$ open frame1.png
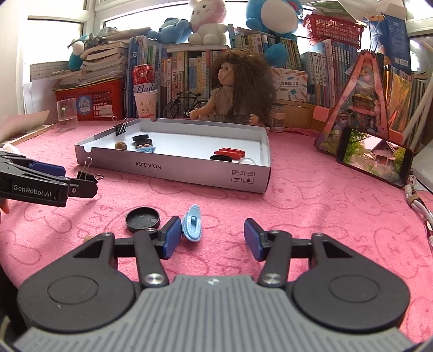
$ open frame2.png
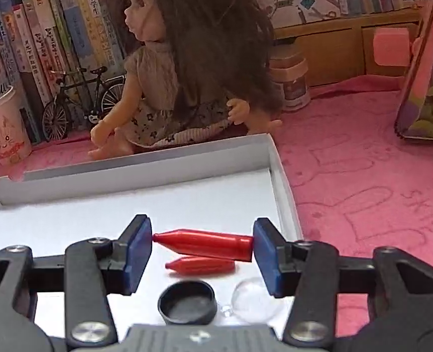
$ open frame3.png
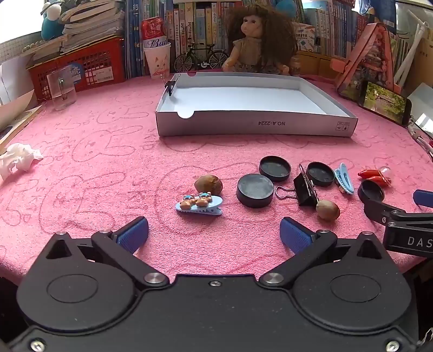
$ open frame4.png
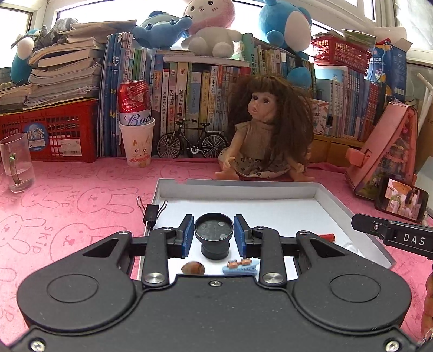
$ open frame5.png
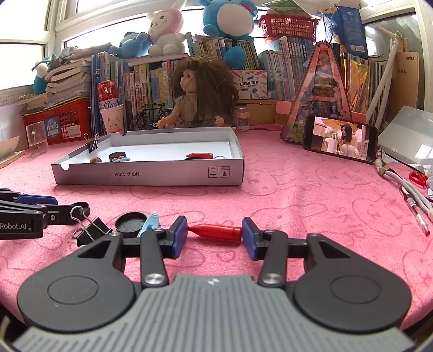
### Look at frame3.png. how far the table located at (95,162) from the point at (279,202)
I get 0.212 meters.

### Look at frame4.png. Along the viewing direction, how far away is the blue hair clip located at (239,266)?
0.193 meters or so.

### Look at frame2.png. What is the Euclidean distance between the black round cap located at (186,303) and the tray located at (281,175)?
That's roughly 0.115 meters.

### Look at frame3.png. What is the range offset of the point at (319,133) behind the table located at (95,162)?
0.049 meters more distance.

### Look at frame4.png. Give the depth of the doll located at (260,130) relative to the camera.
Around 0.409 meters.

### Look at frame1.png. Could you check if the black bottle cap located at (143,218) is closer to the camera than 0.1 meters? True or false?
false

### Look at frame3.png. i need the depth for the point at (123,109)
About 0.339 meters from the camera.

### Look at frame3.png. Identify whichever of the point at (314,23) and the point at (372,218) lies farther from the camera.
It would be the point at (314,23).

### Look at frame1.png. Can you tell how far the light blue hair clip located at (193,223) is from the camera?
Depth: 0.160 meters.

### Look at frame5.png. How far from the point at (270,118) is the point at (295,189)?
Around 0.418 meters.

